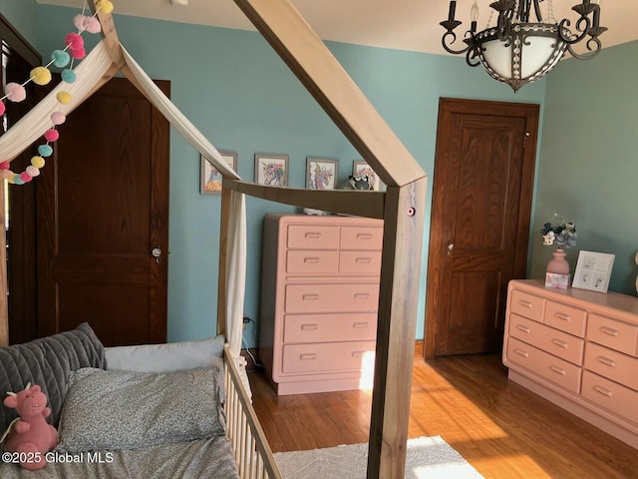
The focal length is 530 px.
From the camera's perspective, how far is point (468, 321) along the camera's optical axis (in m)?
4.44

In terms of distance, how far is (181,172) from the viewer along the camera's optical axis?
3.71m

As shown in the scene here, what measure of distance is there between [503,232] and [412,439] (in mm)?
2132

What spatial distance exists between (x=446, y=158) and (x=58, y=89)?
2.91 m

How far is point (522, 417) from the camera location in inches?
132

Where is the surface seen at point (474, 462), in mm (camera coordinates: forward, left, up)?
(2781, -818, -1176)

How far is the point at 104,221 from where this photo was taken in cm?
359

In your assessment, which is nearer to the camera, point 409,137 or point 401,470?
point 401,470

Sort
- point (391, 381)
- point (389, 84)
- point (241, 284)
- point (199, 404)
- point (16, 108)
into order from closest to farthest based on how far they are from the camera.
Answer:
1. point (391, 381)
2. point (199, 404)
3. point (241, 284)
4. point (16, 108)
5. point (389, 84)

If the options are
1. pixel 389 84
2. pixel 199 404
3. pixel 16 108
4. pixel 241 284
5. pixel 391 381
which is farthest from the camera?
pixel 389 84

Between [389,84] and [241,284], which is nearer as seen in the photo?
[241,284]

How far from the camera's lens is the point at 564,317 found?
3482 millimetres

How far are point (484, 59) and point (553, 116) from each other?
2.49 metres

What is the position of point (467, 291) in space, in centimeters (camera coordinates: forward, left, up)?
(440, -124, -44)

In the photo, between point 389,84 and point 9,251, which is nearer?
point 9,251

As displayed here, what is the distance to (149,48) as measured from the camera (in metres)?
3.55

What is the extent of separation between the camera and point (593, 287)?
367cm

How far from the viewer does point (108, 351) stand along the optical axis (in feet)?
8.50

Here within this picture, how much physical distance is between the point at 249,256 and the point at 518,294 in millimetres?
2012

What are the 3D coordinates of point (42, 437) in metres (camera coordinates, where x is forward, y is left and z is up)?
(1.95, 1.02, -0.73)

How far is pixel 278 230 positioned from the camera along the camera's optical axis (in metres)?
3.45

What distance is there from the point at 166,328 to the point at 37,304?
2.81 feet

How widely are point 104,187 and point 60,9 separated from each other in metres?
1.15
